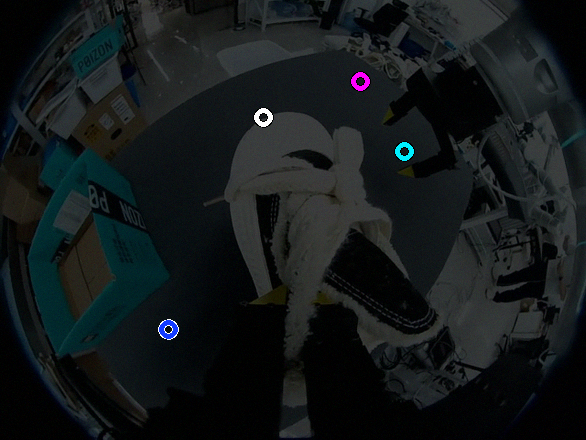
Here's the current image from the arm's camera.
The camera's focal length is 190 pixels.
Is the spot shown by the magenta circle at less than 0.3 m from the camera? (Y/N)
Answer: N.
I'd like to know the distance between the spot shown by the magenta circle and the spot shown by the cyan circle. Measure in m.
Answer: About 0.269 m.
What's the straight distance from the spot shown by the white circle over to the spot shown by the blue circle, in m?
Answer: About 0.450 m.
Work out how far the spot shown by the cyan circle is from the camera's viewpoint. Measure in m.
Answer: About 0.399 m.
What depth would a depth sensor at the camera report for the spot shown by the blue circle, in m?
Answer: About 0.239 m.
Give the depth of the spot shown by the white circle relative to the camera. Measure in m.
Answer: About 0.368 m.
